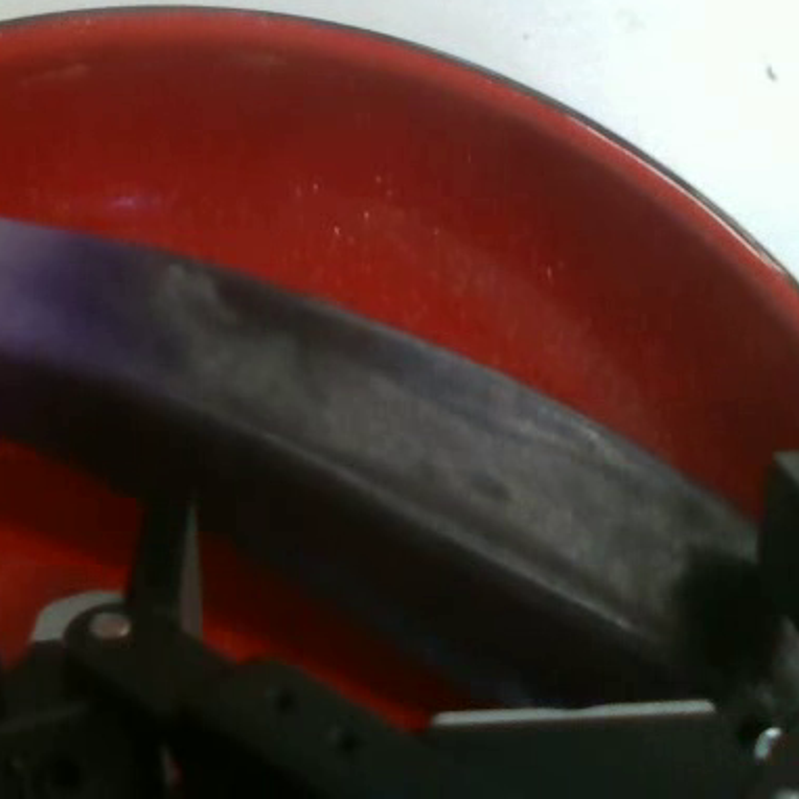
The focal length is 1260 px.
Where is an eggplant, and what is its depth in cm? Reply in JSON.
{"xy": [536, 557], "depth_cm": 18.1}
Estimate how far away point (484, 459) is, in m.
0.19
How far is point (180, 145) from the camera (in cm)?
26.1
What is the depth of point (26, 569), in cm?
22.0
